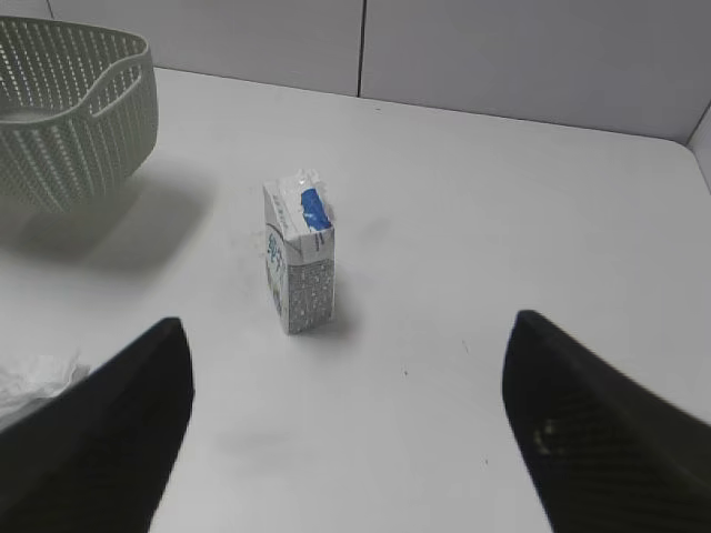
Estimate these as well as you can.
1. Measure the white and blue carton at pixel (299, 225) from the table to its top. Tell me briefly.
I'd say 10.2 cm.
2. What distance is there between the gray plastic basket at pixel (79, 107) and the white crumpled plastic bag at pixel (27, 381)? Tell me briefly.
Straight line: 18.7 cm.
